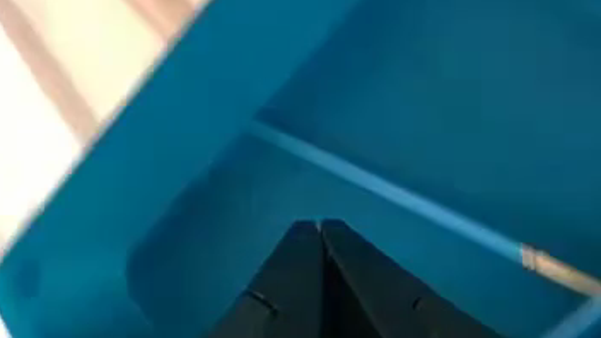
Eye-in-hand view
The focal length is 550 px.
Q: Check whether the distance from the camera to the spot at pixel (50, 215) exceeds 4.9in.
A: yes
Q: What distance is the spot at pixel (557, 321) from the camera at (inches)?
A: That's 8.0in.
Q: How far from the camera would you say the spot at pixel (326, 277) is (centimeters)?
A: Somewhere near 8.4cm.
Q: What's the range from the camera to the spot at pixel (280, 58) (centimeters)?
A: Its depth is about 24.7cm.
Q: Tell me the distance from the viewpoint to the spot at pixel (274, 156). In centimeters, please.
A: It's about 25.4cm away.
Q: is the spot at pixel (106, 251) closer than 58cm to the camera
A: yes
